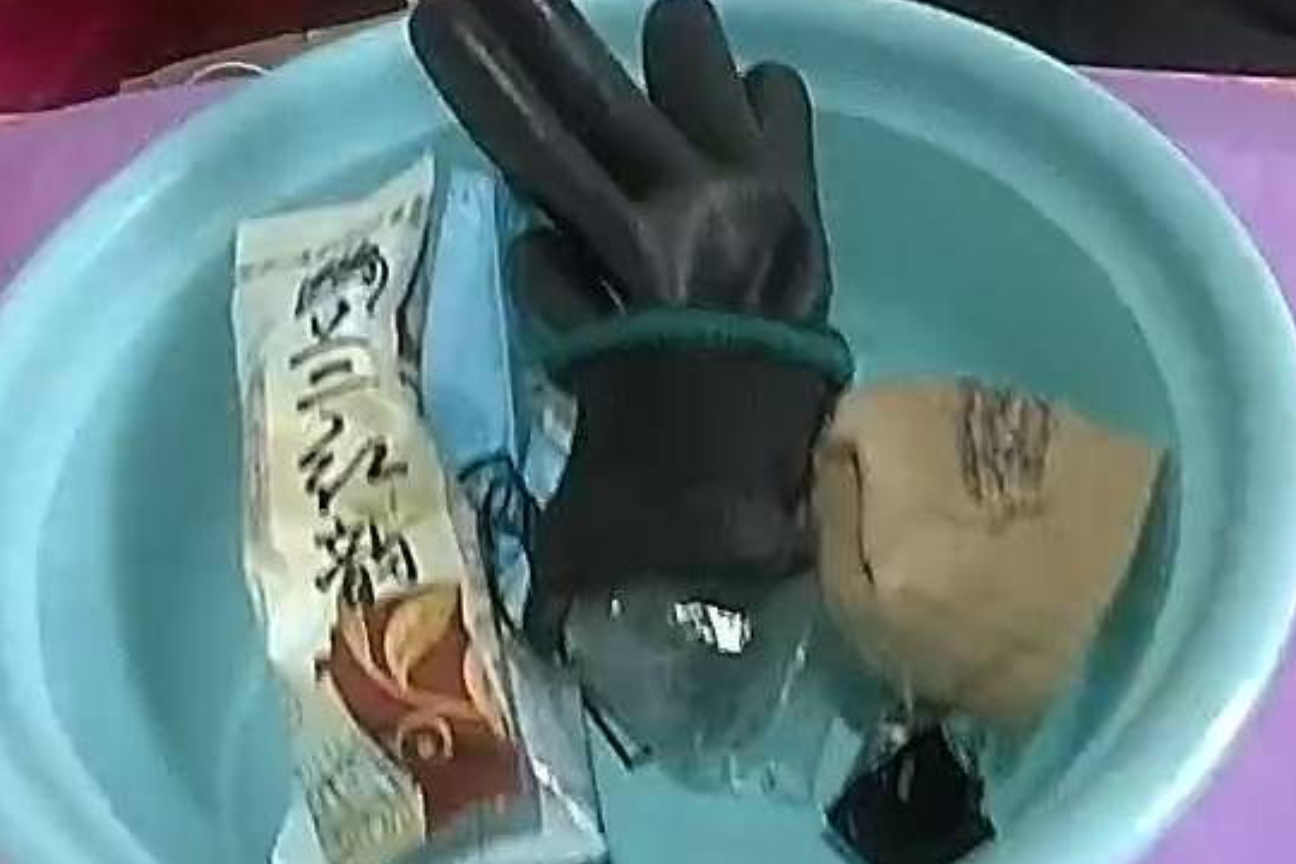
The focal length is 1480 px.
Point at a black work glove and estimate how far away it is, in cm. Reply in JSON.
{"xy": [678, 277], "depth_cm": 27.7}
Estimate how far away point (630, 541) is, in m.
0.275
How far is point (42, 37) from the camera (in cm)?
91.9
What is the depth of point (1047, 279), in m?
0.315
